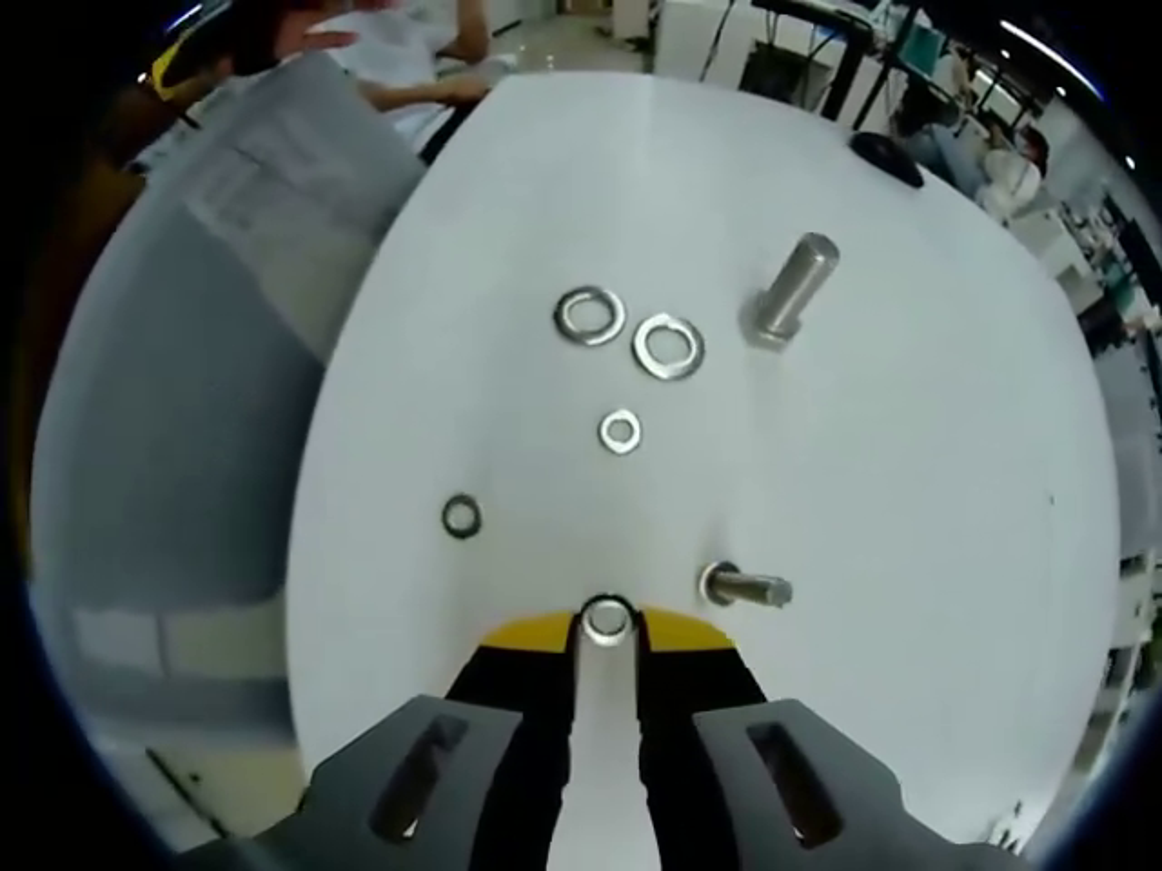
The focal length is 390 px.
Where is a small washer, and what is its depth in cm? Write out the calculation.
Position in the image: (623, 416)
Opposite edges: (620, 409), (620, 454)
Apparent size = 454 − 409 = 45 px
Physical size ≈ 2.0 cm
Depth = focal length × physical size ÷ apparent size = 390 × 2.0 ÷ 45 = 17.3 cm
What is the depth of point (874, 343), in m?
0.184
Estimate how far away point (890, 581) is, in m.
0.146
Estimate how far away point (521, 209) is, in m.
0.209
